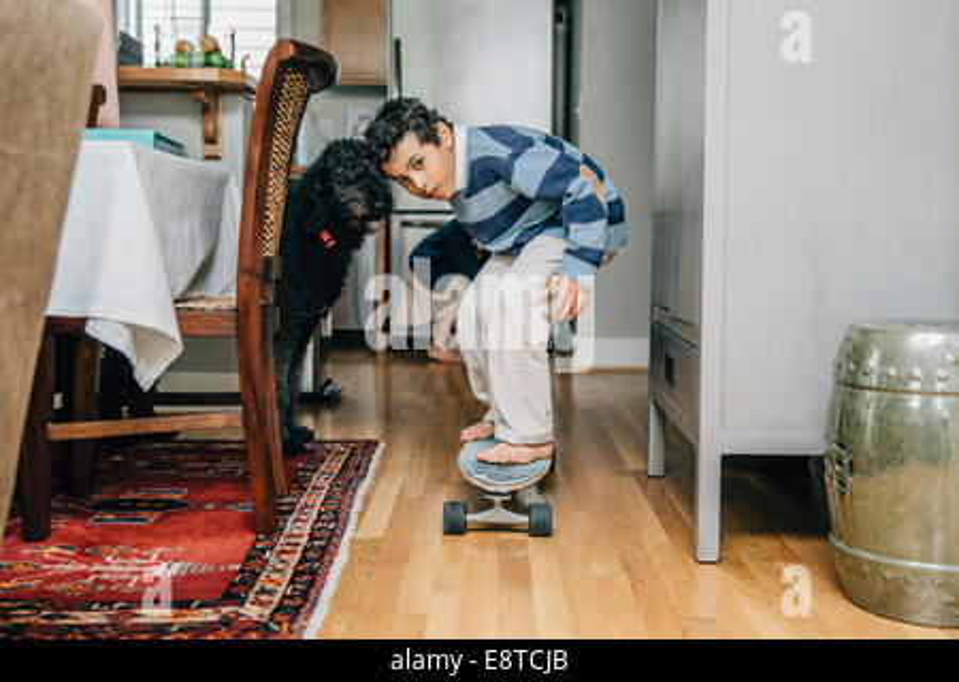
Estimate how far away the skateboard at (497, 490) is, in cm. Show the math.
Opposite edges: (443, 507), (552, 507)
Real size ≈ 20.3 cm
Size in pixels = 552 - 443 = 109 px
Focal length ≈ 860 px
Distance from the camera = focal length · real size / size in pixels = 860 · 20.3 / 109 = 160.2 cm
